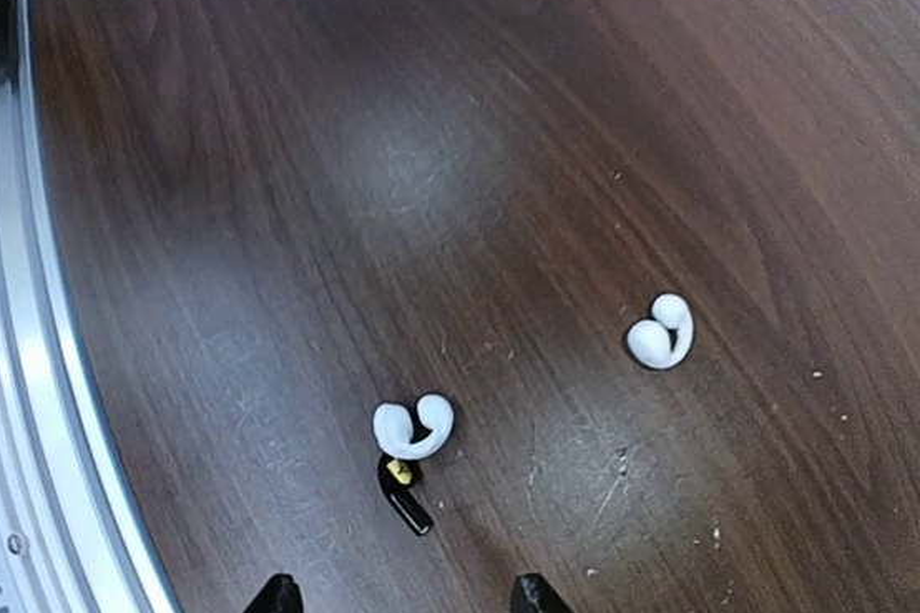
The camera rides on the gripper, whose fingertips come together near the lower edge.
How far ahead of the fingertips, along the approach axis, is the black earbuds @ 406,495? 8.8 centimeters.
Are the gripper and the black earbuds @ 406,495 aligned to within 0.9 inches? No.
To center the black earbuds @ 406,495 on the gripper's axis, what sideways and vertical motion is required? 0.1 centimeters to the right, 5.4 centimeters down.
